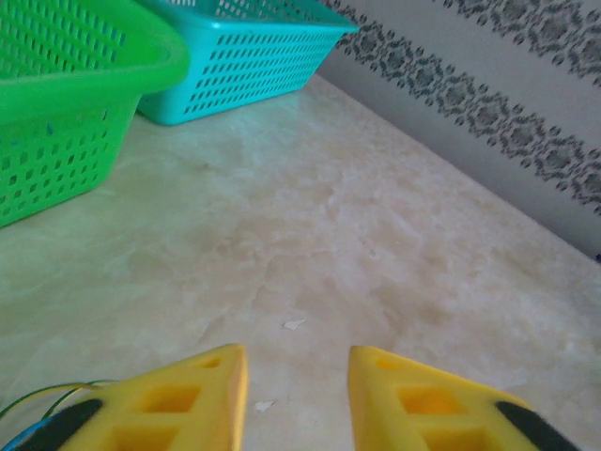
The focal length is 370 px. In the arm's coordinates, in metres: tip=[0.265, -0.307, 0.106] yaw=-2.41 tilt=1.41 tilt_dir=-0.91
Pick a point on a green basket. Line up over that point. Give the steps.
Green basket: pixel (80, 60)
Where the gripper would land: below the picture
Offset right in the picture ≈ -0.143 m
Offset up in the picture ≈ 0.205 m
Picture right, in the arm's axes = (cos(yaw), sin(yaw)) = (cos(-2.41), sin(-2.41)) = (-0.744, -0.668)
Picture up, in the arm's axes = (-sin(yaw), cos(yaw)) = (0.668, -0.744)
Move = offset right × picture right + offset up × picture up = -0.143 × (-0.744, -0.668) + 0.205 × (0.668, -0.744) = (0.243, -0.057) m
Goal = tip + move = (0.265, -0.307) + (0.243, -0.057) = (0.508, -0.364) m
Length of the move = √(0.243² + (-0.057)²) = 0.250 m
Lined up before the move (within 0.02 m)? 0.250 ≥ 0.02, so no
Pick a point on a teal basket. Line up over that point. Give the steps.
Teal basket: pixel (255, 49)
Where the gripper would land: below the picture
Offset right in the picture ≈ -0.040 m
Offset up in the picture ≈ 0.302 m
Picture right, in the arm's axes = (cos(yaw), sin(yaw)) = (cos(-2.41), sin(-2.41)) = (-0.744, -0.668)
Picture up, in the arm's axes = (-sin(yaw), cos(yaw)) = (0.668, -0.744)
Move = offset right × picture right + offset up × picture up = -0.040 × (-0.744, -0.668) + 0.302 × (0.668, -0.744) = (0.231, -0.198) m
Goal = tip + move = (0.265, -0.307) + (0.231, -0.198) = (0.496, -0.505) m
Length of the move = √(0.231² + (-0.198)²) = 0.304 m
Lined up before the move (within 0.02 m)? 0.304 ≥ 0.02, so no
